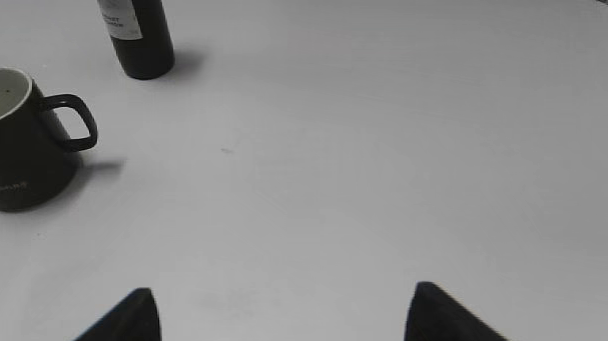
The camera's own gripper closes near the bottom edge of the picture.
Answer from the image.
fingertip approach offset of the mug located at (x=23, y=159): 279 millimetres
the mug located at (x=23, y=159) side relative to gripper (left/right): left
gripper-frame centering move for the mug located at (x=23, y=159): left 199 millimetres, down 43 millimetres
